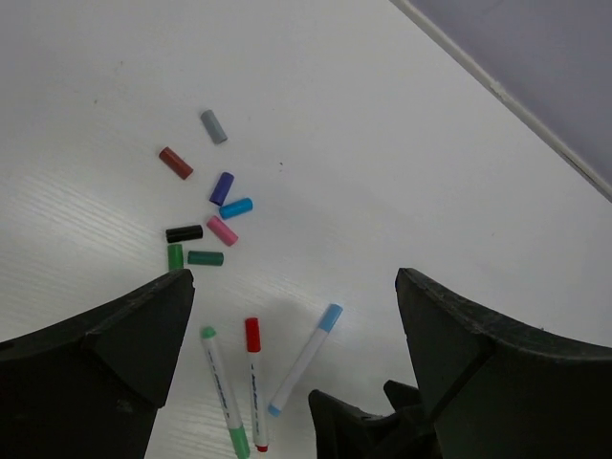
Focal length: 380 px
Prompt: How far do I need to slide sideways to line up with the blue pen cap at (243, 206)? Answer in a sentence.
Response: The left/right displacement of the blue pen cap at (243, 206) relative to the tool tip is 55 millimetres left.

Prompt: Suppose you drive the end effector forward by 100 millimetres. Would you still come up short of the blue pen cap at (243, 206)?
Response: yes

